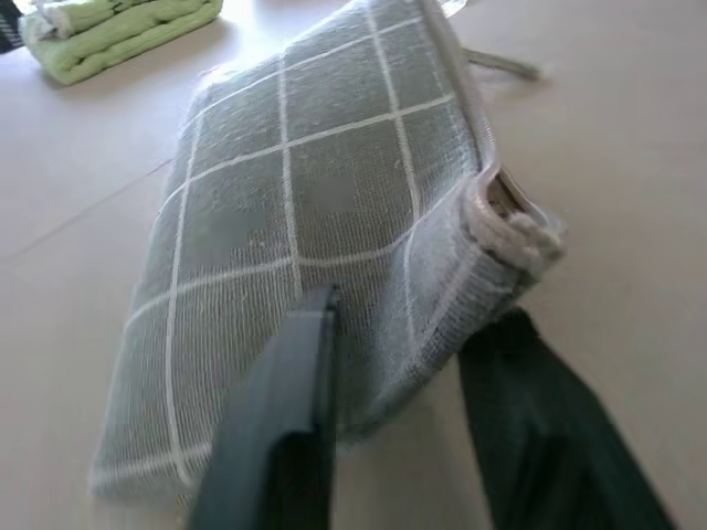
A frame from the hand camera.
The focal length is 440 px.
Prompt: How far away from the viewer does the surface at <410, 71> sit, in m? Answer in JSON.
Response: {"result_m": 0.143}

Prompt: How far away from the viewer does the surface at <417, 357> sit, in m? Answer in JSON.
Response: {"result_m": 0.083}

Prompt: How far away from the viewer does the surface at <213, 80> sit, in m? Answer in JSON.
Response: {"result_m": 0.228}

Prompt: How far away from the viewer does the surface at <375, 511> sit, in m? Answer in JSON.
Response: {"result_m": 0.090}

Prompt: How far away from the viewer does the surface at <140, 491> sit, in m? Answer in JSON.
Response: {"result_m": 0.110}

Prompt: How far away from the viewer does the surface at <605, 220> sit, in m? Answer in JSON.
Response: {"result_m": 0.129}

